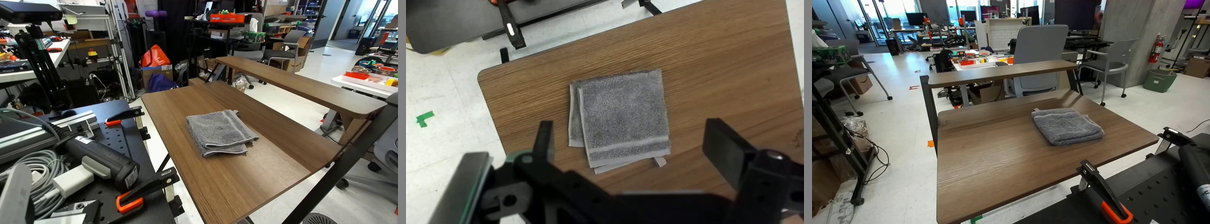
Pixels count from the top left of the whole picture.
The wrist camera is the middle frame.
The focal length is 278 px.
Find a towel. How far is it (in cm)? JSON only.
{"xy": [623, 118], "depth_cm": 56.4}
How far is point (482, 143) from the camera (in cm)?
122.1
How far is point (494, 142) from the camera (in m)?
1.230
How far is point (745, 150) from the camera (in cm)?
12.1
